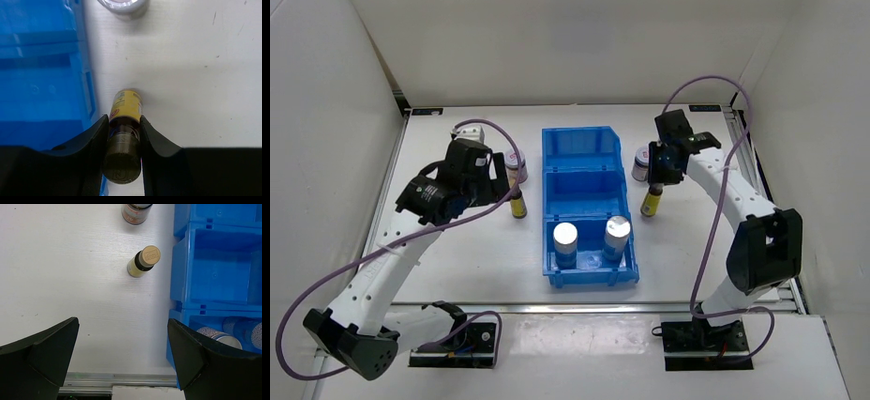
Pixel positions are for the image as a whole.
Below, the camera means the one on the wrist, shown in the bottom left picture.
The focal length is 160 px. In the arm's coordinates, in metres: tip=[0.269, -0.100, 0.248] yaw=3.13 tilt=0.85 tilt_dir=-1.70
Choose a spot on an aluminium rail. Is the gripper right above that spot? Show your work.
Aluminium rail: at (118, 379)
Going straight down, the gripper lands at: (113, 305)
Offset right in the picture ≈ 0.014 m
Offset up in the picture ≈ -0.188 m
Picture right, in the arm's axes = (cos(yaw), sin(yaw)) = (cos(3.13), sin(3.13)) = (-1.000, 0.012)
Picture up, in the arm's axes = (-sin(yaw), cos(yaw)) = (-0.012, -1.000)
Move = offset right × picture right + offset up × picture up = 0.014 × (-1.000, 0.012) + (-0.188) × (-0.012, -1.000) = (-0.012, 0.188) m
Target = tip + move = (0.269, -0.100) + (-0.012, 0.188) = (0.257, 0.088) m
Distance to move = √((-0.012)² + 0.188²) = 0.188 m
Lined up (within 0.02 m)? 0.188 ≥ 0.02, so no
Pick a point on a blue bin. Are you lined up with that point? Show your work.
Blue bin: at (217, 265)
Going straight down, the gripper lands at: (113, 305)
Offset right in the picture ≈ 0.257 m
Offset up in the picture ≈ 0.101 m
Picture right, in the arm's axes = (cos(yaw), sin(yaw)) = (cos(3.13), sin(3.13)) = (-1.000, 0.012)
Picture up, in the arm's axes = (-sin(yaw), cos(yaw)) = (-0.012, -1.000)
Move = offset right × picture right + offset up × picture up = 0.257 × (-1.000, 0.012) + 0.101 × (-0.012, -1.000) = (-0.258, -0.098) m
Target = tip + move = (0.269, -0.100) + (-0.258, -0.098) = (0.011, -0.198) m
Distance to move = √((-0.258)² + (-0.098)²) = 0.276 m
Lined up (within 0.02 m)? 0.276 ≥ 0.02, so no
